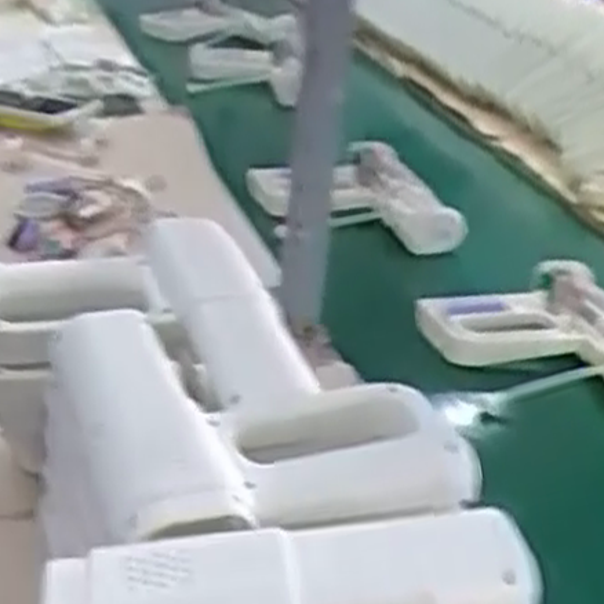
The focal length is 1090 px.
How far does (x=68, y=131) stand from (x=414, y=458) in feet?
3.02

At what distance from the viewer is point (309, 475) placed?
1.787ft

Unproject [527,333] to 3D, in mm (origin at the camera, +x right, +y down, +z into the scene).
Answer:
(200, 27, 961)

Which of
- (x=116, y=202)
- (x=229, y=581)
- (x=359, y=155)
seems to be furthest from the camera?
(x=359, y=155)

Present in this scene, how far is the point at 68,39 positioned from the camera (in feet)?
5.58

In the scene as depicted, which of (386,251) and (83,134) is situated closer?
(386,251)

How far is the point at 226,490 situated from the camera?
505mm

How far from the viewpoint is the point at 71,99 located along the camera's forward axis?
1481mm

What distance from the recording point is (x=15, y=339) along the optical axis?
662 mm

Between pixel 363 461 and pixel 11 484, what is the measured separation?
0.32 metres

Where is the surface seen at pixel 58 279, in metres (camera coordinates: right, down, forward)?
(-0.156, -0.014, 0.713)

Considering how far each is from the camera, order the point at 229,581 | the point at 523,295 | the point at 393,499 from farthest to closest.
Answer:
the point at 523,295 → the point at 393,499 → the point at 229,581

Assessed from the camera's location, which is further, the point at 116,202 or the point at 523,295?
the point at 116,202

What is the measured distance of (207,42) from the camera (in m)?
1.93

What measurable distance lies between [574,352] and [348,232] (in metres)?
0.36

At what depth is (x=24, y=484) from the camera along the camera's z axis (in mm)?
756

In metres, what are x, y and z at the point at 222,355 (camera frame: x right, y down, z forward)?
(-0.051, 0.034, 0.710)

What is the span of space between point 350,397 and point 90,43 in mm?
1174

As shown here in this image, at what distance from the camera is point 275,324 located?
68.0 cm

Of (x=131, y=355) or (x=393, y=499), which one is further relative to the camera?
(x=131, y=355)

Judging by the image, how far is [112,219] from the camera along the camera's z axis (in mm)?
1109

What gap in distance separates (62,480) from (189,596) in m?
0.26

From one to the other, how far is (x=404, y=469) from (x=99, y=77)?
3.664 ft
